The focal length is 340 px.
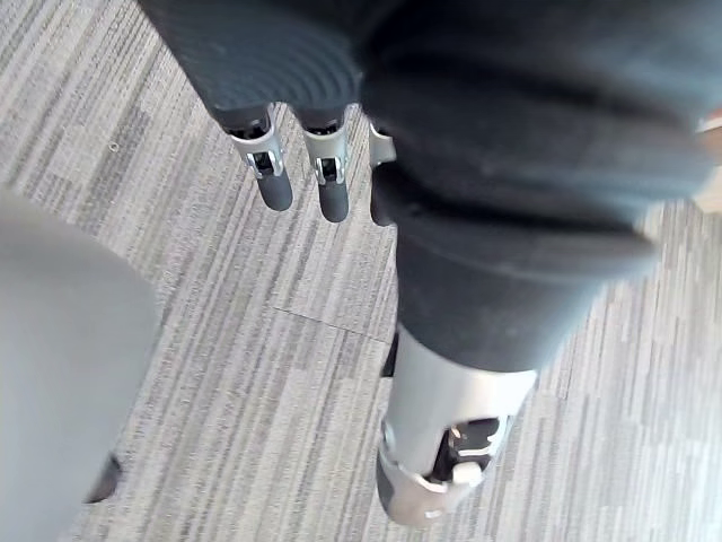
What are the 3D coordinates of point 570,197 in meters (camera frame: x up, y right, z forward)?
(0.013, 0.031, 0.053)

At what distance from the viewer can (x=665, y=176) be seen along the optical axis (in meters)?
0.053

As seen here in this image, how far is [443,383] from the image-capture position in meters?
0.078

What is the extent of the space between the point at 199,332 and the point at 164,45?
449 mm

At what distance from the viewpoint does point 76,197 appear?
466 mm

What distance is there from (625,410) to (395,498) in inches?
59.39

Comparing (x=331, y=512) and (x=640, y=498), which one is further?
(x=640, y=498)

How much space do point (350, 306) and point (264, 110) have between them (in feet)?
1.886

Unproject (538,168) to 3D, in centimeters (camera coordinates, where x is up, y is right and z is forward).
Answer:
(1.7, 2.5, 5.1)

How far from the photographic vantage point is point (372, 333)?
0.699m

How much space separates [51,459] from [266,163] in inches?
5.87

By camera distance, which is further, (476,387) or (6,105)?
(6,105)

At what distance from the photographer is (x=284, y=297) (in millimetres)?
607

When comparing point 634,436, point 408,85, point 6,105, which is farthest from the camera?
point 634,436

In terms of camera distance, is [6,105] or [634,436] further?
[634,436]

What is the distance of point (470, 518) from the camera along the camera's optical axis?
82.5 centimetres

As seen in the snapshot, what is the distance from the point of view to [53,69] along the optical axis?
0.457m

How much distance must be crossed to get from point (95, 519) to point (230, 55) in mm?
631

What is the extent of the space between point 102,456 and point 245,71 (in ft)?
0.640

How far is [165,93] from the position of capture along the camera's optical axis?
20.69 inches

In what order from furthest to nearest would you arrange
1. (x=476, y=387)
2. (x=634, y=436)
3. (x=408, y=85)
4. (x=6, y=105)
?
(x=634, y=436) > (x=6, y=105) > (x=476, y=387) > (x=408, y=85)

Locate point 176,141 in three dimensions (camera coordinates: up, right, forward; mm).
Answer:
(216, -300, 531)

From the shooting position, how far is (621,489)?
121.3 centimetres
